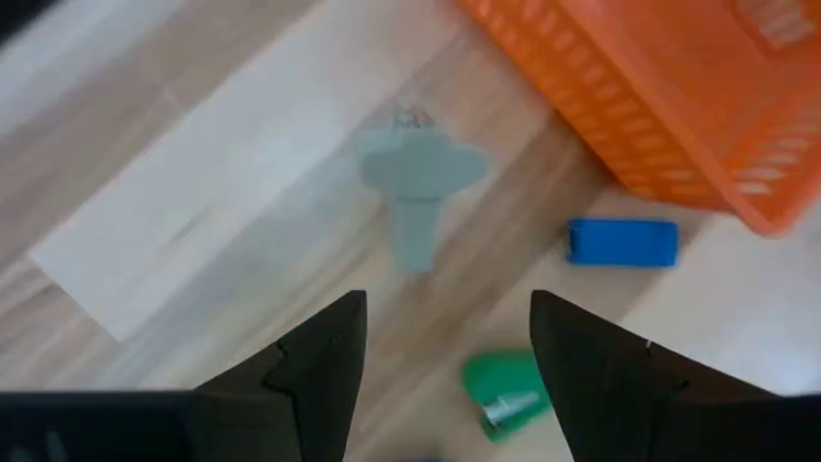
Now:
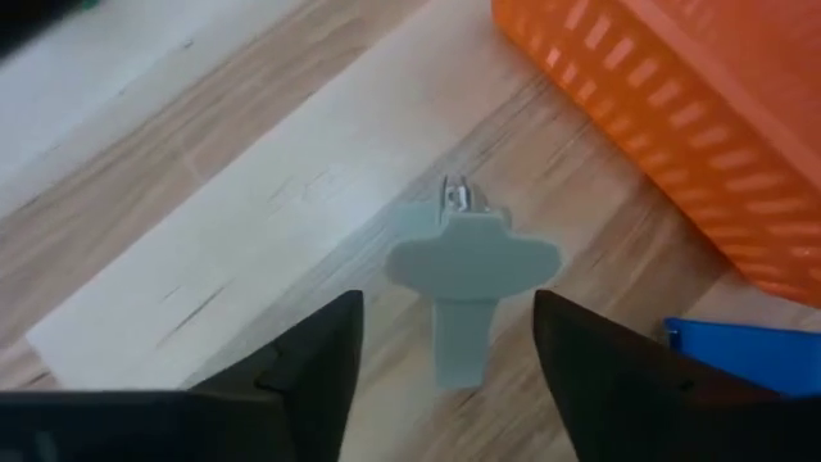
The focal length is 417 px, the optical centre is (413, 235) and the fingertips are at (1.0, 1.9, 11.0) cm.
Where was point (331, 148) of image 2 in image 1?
[299, 83]
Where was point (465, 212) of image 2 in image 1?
[419, 129]
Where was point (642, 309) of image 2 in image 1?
[553, 213]
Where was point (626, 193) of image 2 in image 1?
[542, 123]
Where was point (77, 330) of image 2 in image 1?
[77, 249]
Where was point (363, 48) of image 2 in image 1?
out of view
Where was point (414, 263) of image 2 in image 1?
[379, 171]
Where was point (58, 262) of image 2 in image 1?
[51, 188]
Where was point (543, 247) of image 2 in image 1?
[478, 156]
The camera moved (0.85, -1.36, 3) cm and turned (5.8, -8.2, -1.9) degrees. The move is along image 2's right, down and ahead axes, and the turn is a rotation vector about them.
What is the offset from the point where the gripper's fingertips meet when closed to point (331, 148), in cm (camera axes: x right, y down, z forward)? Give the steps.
Same point in image 1: (299, 83)
Lens distortion: small
With the camera's turn undone = (299, 83) rotated by (-5.8, 8.2, 1.9) degrees = (368, 130)
Shift in x = 368 - 331 = 37 px
Pixels from centre = 368 - 413 = -45 px
Depth = (focal length × move right - pixels from centre × move ahead) / shift = (417 × 0.85 - (-45) × 3) / 37 = (354.45 - (-135)) / 37 = 489.45 / 37 = 13.2 cm
Right of the camera = (x - centre x) × depth / focal length = (331 - 413) × 13.2 / 417 = -2.6 cm
Down from the camera = (y - centre y) × depth / focal length = (148 - 235) × 13.2 / 417 = -2.8 cm
Offset = (right, down, depth) - fingertips = (-2.6, -2.8, 13.2) - (1.0, 1.9, 11.0) = (-3.6, -4.7, 2.2) cm
Between the fingers? no
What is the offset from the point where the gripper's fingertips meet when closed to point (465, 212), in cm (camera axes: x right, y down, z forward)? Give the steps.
Same point in image 1: (419, 129)
Lens distortion: small
With the camera's turn undone = (419, 129) rotated by (-5.8, 8.2, 1.9) degrees = (481, 173)
Shift in y = 173 - 212 = -39 px
Pixels from centre = 173 - 235 = -62 px
Depth = (focal length × move down - pixels from centre × move ahead) / shift = (417 × (-1.36) - (-62) × 3) / (-39) = (-567.12 - (-186)) / (-39) = -381.12 / (-39) = 9.8 cm
Right of the camera = (x - centre x) × depth / focal length = (465 - 413) × 9.8 / 417 = 1.2 cm
Down from the camera = (y - centre y) × depth / focal length = (212 - 235) × 9.8 / 417 = -0.5 cm
Offset = (right, down, depth) - fingertips = (1.2, -0.5, 9.8) - (1.0, 1.9, 11.0) = (0.2, -2.4, -1.2) cm
Between the fingers? no
